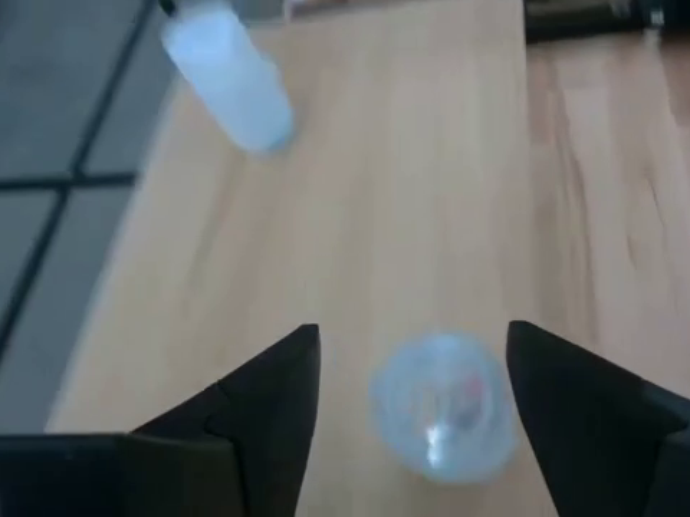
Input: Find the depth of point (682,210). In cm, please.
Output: About 30 centimetres
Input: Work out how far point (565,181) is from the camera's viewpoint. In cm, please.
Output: About 34 centimetres
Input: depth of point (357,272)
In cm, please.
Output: About 19 centimetres
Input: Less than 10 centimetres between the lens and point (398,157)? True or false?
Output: False
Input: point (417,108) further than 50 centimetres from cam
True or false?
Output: False
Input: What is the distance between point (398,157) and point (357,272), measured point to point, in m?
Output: About 0.06 metres
